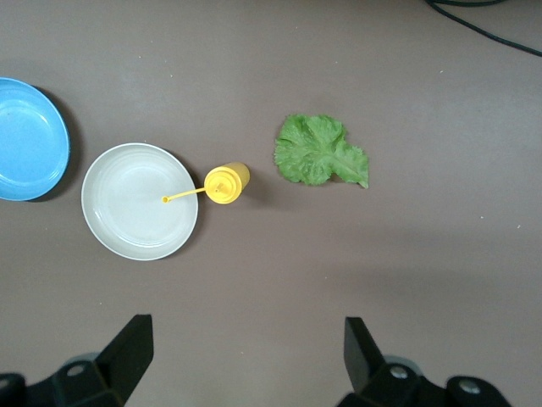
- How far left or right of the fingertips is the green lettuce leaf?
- Right: 8.9 cm
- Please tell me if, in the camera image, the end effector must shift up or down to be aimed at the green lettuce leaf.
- Up
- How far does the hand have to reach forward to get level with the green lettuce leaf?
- 37.8 cm
